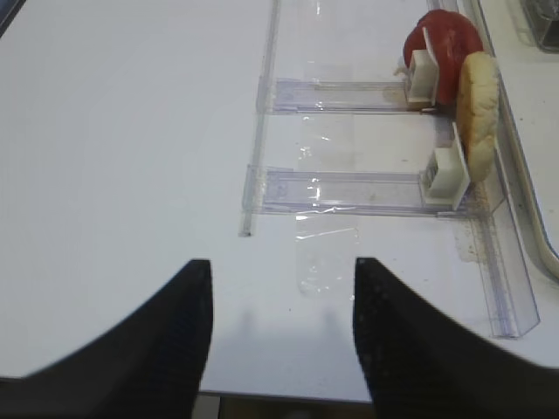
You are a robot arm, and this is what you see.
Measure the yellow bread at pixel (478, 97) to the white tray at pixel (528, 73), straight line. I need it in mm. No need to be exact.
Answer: 162 millimetres
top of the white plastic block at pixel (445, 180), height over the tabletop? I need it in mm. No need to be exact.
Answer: 47 millimetres
